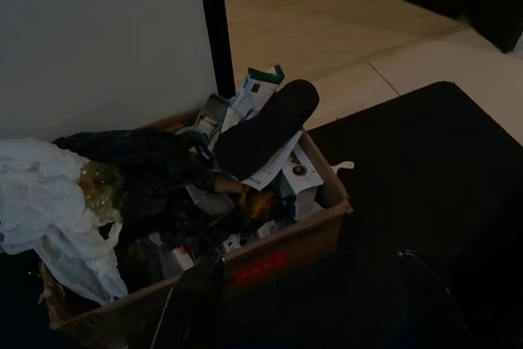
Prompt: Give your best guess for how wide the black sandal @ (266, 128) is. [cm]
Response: Roughly 7.0 cm.

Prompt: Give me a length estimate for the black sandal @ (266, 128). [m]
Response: Roughly 0.203 m.

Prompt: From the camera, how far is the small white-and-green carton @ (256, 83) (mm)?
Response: Roughly 696 mm.

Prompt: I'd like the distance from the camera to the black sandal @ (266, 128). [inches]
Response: Roughly 27.8 in.

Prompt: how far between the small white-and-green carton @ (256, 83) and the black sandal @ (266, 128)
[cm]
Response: Roughly 7.3 cm.

